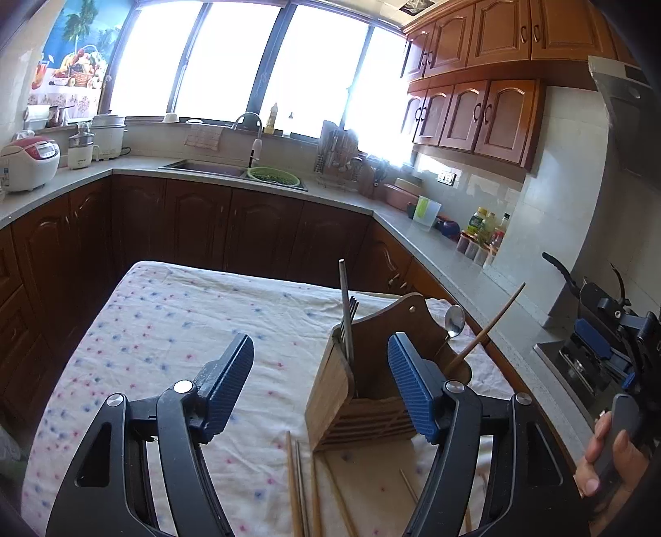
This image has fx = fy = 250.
If you stretched a string from the spot at (299, 462) straight to the spot at (452, 117), how long would it be? Round it. Write numbers in words.
One hundred forty-nine centimetres

Which has the larger distance to the camera, the spot at (299, 462) or the spot at (452, 117)?
The spot at (452, 117)

Which object has the greater depth, the spot at (279, 300) or the spot at (393, 203)?
The spot at (393, 203)

